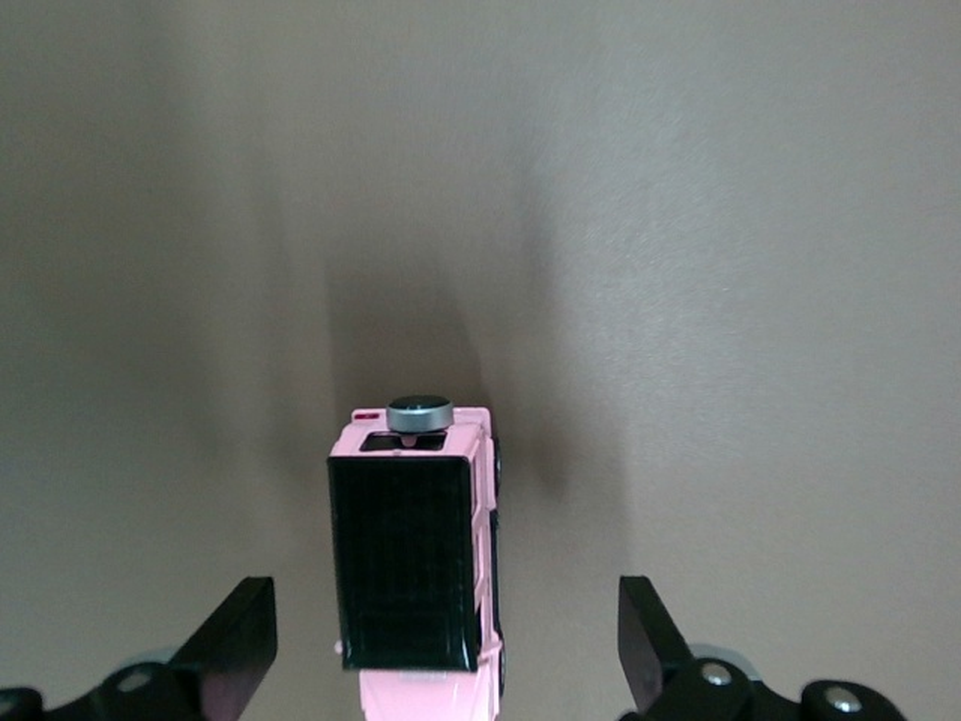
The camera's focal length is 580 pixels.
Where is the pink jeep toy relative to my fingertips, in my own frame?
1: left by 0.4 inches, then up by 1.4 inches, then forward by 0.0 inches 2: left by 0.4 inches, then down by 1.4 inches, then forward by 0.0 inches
1
